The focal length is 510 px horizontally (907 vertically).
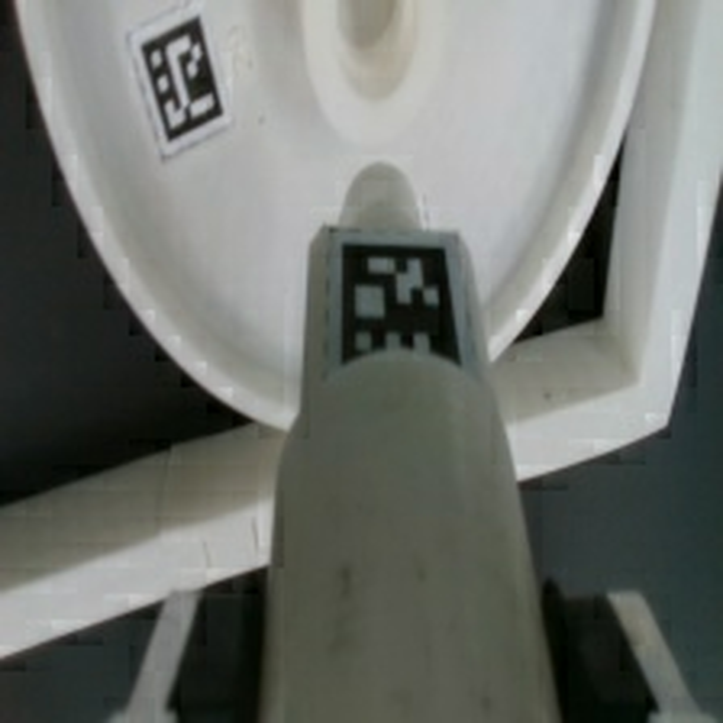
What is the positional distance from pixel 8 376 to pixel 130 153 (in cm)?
7.5

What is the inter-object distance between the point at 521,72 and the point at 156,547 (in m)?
0.175

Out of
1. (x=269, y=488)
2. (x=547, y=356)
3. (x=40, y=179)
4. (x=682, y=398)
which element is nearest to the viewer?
(x=40, y=179)

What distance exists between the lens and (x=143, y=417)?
21.3 cm

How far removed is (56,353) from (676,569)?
1.148ft

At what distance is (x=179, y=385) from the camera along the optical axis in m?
0.211

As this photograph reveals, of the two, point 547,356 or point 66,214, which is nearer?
point 66,214

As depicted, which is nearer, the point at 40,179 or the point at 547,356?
the point at 40,179

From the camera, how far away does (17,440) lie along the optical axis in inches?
8.10

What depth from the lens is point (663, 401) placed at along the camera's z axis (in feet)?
0.728

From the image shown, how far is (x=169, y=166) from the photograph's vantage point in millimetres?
180

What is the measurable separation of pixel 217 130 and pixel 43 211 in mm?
63

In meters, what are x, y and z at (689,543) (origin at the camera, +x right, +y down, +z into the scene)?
(0.201, 0.066, 0.319)

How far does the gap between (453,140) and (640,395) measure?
10.4 centimetres

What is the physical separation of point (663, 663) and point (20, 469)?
0.755ft

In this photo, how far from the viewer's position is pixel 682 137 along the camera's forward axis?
18.4 centimetres

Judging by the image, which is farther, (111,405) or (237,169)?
(111,405)

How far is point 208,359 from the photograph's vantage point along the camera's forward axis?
0.189 metres

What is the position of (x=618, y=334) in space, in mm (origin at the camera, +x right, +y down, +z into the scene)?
(112, -5, 228)

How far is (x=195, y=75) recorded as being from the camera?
17.2cm

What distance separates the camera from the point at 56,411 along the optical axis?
0.205m

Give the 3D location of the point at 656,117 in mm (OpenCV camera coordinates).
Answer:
(109, -50, 192)

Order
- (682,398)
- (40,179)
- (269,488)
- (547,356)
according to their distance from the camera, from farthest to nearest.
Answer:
1. (682,398)
2. (547,356)
3. (269,488)
4. (40,179)
